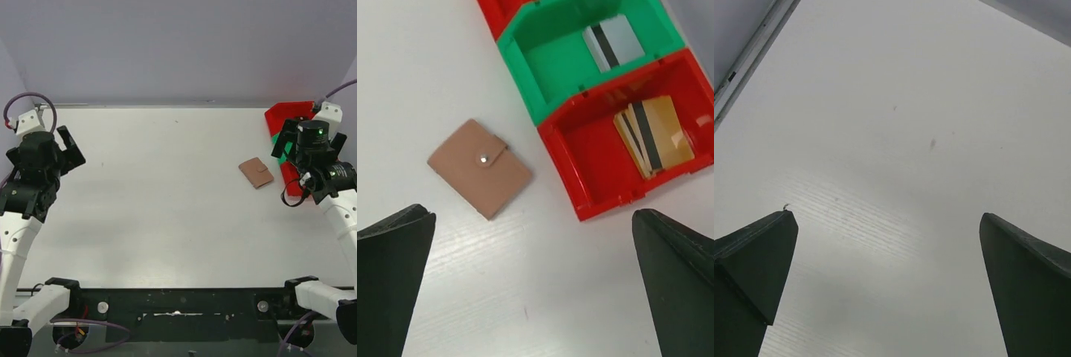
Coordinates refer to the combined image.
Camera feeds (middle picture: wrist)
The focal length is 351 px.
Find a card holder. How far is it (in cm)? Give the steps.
Location: (480, 168)
Edge pixels: (449, 136), (512, 199)
Apparent span = sqrt((512 - 449)**2 + (199 - 136)**2) = 89 px
Physical span ~ 10.8 cm
Depth = focal length * physical span / apparent span = 351 * 10.8 / 89 = 42.6 cm
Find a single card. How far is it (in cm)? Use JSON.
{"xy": [613, 43], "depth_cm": 44.3}
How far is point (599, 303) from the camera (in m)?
0.393
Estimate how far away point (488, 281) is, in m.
0.401
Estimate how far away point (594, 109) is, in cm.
39.8
